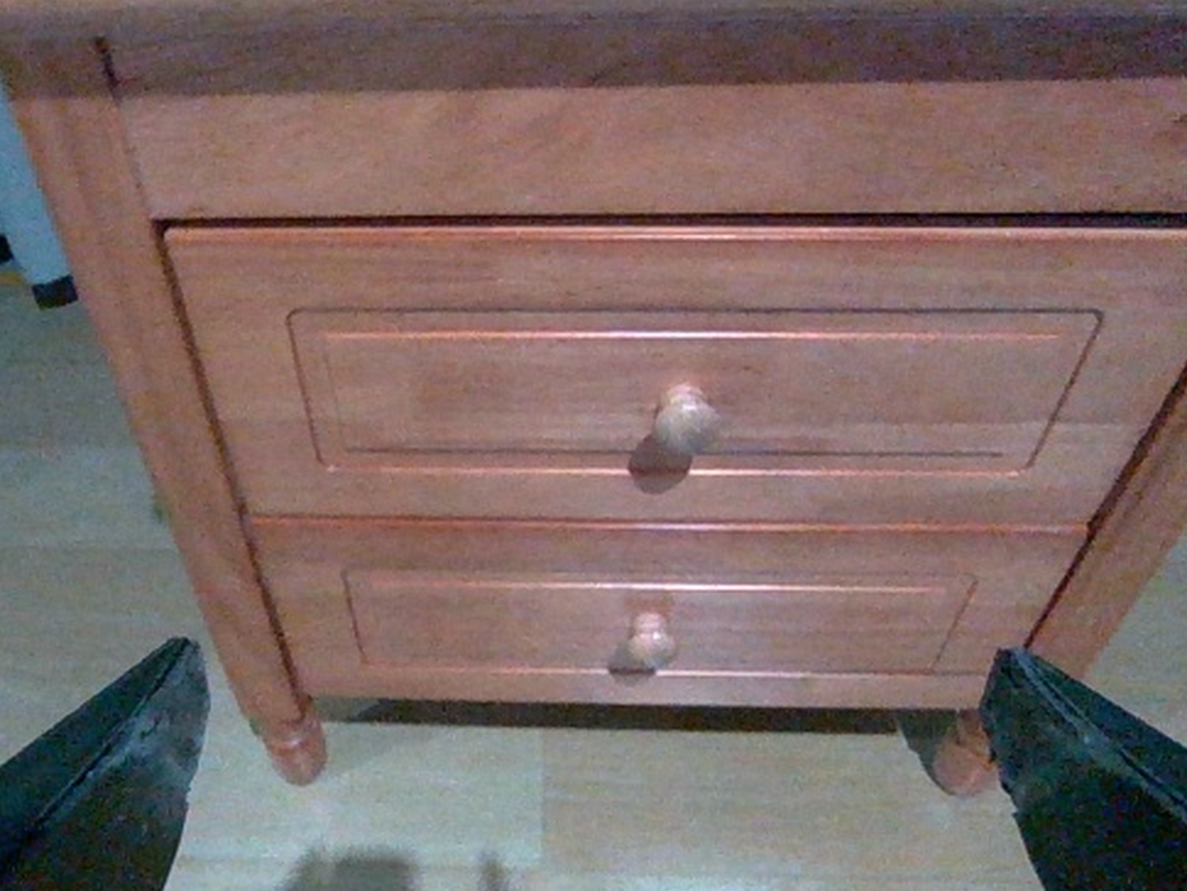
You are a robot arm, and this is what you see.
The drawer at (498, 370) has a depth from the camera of 36.5 cm.
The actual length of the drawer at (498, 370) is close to 35.9 cm.
